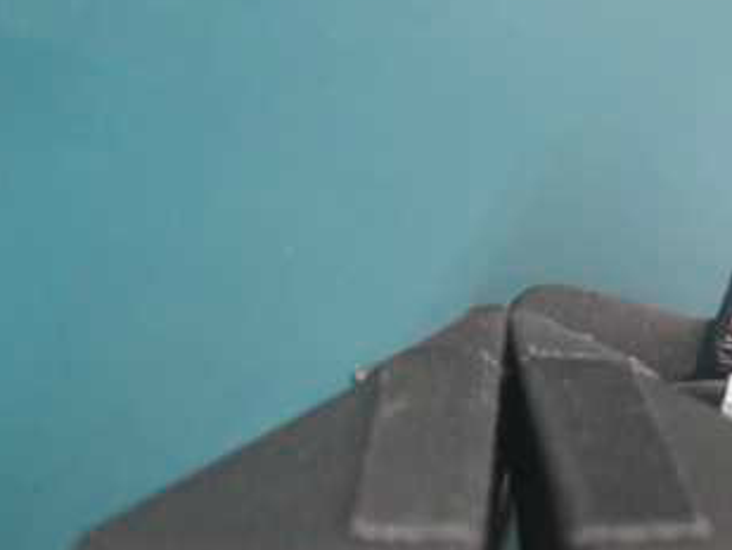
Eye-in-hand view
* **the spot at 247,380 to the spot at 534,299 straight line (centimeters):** 4.6
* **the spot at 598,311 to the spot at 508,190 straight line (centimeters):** 3.6
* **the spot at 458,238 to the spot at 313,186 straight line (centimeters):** 2.6
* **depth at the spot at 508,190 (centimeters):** 25.7
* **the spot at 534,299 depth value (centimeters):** 23.4
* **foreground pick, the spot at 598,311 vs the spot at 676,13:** spot at 598,311
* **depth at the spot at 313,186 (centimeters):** 25.5
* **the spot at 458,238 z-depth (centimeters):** 25.0
